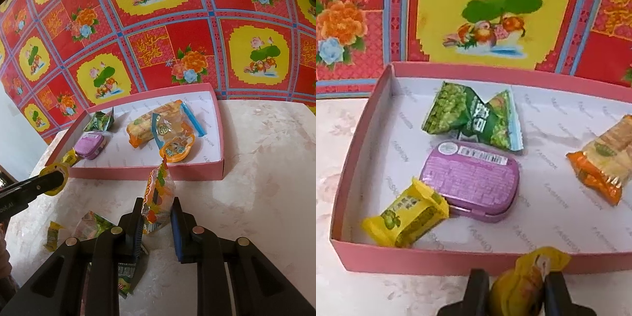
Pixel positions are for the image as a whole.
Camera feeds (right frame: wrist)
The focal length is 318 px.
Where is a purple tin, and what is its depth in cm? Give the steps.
Location: (471, 181)
Endpoints: (421, 170), (517, 189)
Size in the image = √((517 − 421)² + (189 − 170)²) = 98 px
True size ≈ 5.9 cm
Depth = focal length × true size ÷ size in the image = 318 × 5.9 ÷ 98 = 19.1 cm
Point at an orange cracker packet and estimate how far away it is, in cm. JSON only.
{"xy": [608, 154], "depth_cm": 22.1}
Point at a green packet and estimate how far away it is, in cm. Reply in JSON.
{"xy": [469, 117], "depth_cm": 21.4}
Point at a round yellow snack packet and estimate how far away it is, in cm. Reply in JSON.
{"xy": [520, 304], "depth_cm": 10.3}
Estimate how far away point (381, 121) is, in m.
0.23
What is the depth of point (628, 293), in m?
0.18
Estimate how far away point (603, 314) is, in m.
0.17
